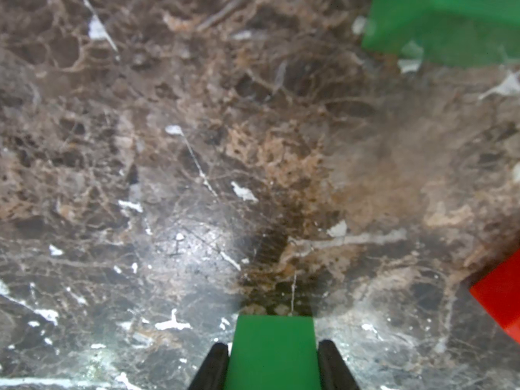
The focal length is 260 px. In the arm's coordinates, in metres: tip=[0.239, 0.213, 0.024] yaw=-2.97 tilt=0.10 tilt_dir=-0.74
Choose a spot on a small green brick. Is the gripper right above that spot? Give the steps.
Small green brick: pixel (272, 379)
Where the gripper would land: (275, 355)
Offset right in the image: about 0.001 m
Offset up in the image: about 0.003 m
Image right, in the arm's axes = (cos(yaw), sin(yaw)) = (cos(-2.97), sin(-2.97)) = (-0.985, -0.171)
Image up, in the arm's axes = (-sin(yaw), cos(yaw)) = (0.171, -0.985)
Move = offset right * image right + offset up * image up = 0.001 * (-0.985, -0.171) + 0.003 * (0.171, -0.985) = (0.000, -0.003) m
Target = tip + move = (0.239, 0.213) + (0.000, -0.003) = (0.239, 0.210) m
Distance to move = sqrt(0.000^2 + (-0.003)^2) = 0.003 m
Lined up (within 0.02 m)? 0.003 < 0.02, so yes
